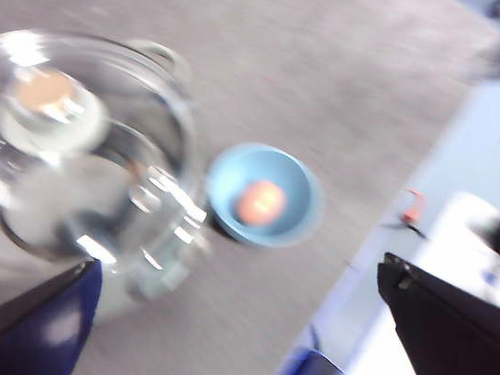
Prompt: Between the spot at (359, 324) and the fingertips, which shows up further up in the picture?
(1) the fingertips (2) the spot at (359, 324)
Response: (1) the fingertips

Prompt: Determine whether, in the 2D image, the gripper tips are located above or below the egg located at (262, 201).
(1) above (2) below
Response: (2) below

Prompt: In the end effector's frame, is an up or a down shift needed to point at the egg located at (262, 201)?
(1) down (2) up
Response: (1) down

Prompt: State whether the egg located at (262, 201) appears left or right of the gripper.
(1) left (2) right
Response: (2) right

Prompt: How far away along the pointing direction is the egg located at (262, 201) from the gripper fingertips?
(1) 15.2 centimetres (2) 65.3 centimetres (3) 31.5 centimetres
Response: (3) 31.5 centimetres

